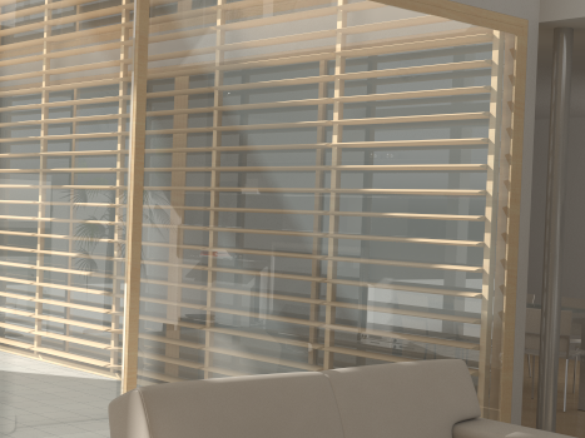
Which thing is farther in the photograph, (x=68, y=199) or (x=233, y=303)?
(x=233, y=303)

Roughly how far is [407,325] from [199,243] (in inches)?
57.2

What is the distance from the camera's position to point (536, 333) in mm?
8852

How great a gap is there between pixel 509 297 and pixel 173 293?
2380mm

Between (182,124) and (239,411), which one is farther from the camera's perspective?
(182,124)

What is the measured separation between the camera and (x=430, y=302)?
6095 millimetres

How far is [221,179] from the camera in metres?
5.15

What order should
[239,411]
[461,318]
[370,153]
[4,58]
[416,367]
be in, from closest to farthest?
[239,411]
[4,58]
[416,367]
[370,153]
[461,318]

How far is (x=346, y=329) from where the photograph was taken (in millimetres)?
5692

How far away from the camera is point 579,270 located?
12147 mm

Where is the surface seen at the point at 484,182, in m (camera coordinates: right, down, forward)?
(1.11, -0.21, 6.36)

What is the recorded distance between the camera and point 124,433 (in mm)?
4042

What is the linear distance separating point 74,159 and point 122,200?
0.93 feet

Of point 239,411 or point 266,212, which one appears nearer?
point 239,411

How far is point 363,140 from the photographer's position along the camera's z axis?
5736 mm

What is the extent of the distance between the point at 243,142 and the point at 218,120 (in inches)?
6.7

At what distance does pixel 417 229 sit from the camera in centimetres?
601

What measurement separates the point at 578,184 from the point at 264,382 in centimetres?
860

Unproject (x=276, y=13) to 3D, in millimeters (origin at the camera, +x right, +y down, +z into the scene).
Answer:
(-75, -981, 5340)

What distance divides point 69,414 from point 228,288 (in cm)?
95

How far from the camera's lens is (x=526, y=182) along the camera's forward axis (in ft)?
21.7

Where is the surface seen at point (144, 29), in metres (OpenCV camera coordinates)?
(-0.63, -0.82, 4.87)

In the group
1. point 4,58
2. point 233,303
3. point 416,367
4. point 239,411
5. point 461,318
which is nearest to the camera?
point 239,411
